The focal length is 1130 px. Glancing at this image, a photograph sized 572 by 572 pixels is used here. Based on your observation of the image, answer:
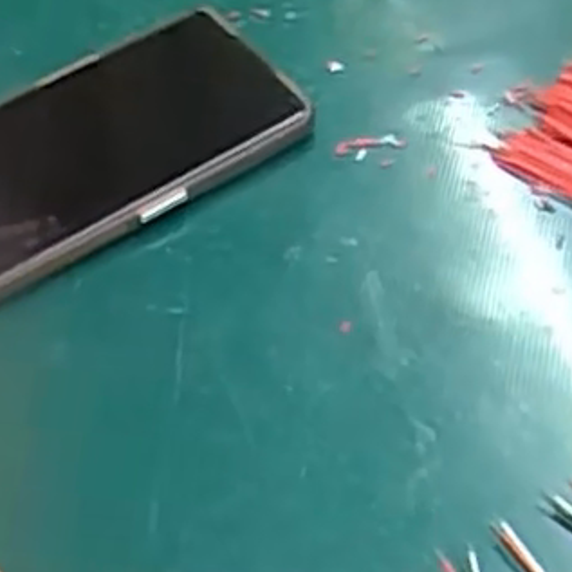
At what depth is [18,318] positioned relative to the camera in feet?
1.126

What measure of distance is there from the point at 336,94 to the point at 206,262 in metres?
0.086

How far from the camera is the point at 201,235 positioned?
367 millimetres

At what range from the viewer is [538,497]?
0.987 feet

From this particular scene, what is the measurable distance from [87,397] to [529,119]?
172 millimetres

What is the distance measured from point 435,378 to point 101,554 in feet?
0.346

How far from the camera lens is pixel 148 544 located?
0.981 ft

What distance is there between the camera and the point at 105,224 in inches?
13.99

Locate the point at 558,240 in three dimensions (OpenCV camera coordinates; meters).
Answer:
(0.085, -0.014, 0.352)

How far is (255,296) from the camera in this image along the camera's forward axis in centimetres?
34.7

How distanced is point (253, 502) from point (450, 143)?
143mm

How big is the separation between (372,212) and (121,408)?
103mm

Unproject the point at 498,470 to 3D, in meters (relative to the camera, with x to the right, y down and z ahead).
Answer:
(0.058, 0.050, 0.308)

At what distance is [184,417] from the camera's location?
0.324 metres

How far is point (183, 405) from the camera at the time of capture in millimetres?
327

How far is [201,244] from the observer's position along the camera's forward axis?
36.4 centimetres

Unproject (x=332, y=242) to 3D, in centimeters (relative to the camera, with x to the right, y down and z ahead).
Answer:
(1.5, -1.4, 35.8)

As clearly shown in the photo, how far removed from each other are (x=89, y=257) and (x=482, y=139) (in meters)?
0.136
